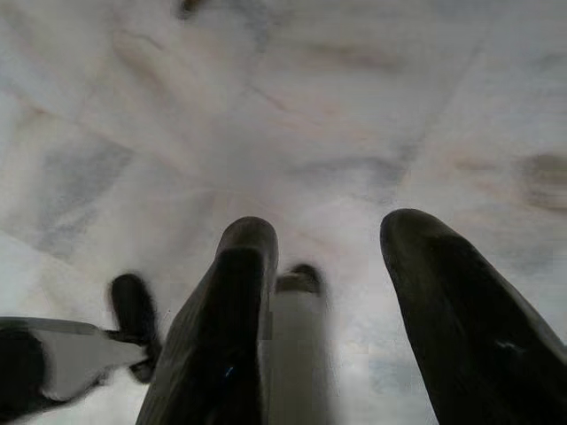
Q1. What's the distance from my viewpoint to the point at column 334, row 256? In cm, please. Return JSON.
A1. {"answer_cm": 61.7}

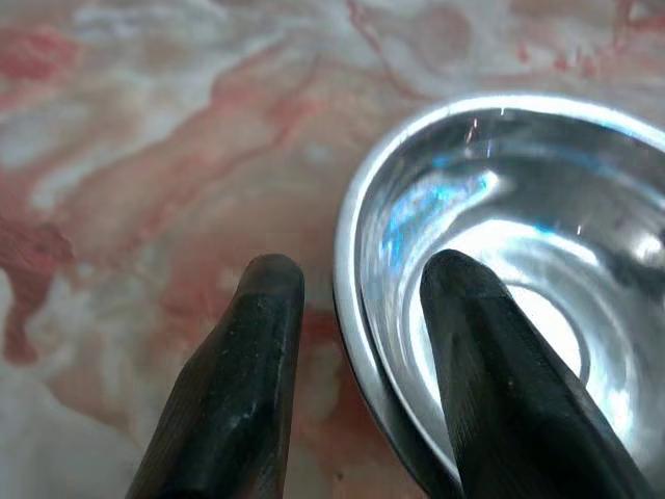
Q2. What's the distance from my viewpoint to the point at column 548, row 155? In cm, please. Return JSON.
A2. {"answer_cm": 15.4}

